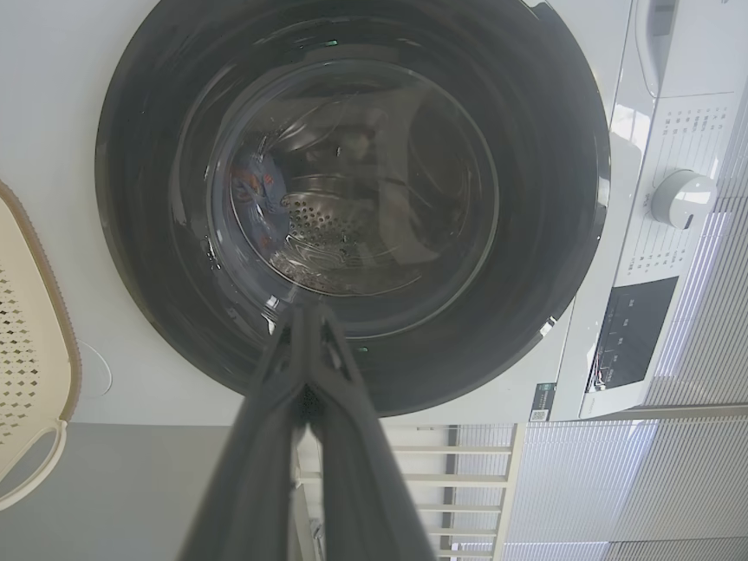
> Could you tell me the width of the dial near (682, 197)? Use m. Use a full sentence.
The dial near (682, 197) is roughly 0.056m across.
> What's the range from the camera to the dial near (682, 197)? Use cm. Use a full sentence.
The range from the camera to the dial near (682, 197) is 39.6cm.
